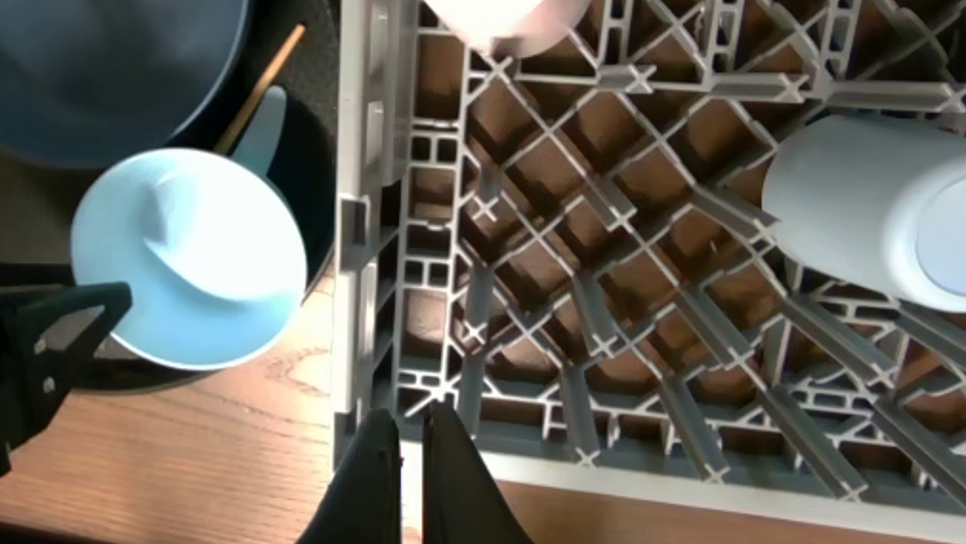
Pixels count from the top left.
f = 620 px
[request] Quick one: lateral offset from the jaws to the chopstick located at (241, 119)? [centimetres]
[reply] From here, 9.6 cm left.
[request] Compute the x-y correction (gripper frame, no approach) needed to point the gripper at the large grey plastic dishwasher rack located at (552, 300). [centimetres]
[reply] The gripper should go 7.3 cm right and 10.1 cm down.
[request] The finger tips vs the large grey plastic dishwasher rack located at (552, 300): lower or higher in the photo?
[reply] The finger tips are lower in the photo.
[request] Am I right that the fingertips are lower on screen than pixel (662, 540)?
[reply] No.
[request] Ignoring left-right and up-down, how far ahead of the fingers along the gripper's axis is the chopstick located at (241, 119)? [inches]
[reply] About 10.4 in.
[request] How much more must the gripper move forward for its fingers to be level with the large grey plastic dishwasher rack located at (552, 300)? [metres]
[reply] Looks like 0.215 m.
